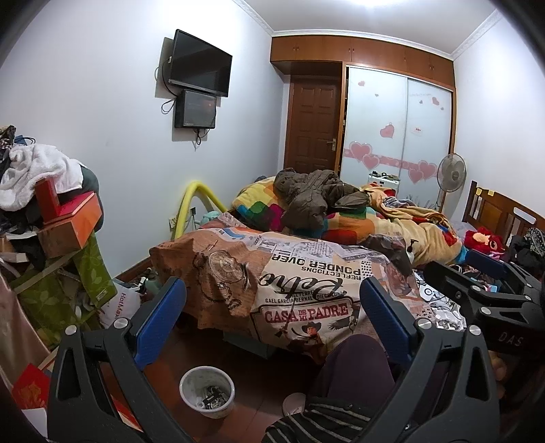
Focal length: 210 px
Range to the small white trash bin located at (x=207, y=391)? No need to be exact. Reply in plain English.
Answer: Roughly 58 centimeters.
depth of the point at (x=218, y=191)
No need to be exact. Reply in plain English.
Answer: Estimated at 200 centimeters.
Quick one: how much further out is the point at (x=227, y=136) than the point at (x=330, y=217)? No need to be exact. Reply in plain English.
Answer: by 93 centimeters
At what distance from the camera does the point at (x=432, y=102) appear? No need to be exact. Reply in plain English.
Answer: 175 centimeters or so.
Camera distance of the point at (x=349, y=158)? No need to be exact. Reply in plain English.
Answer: 240 centimeters or so.
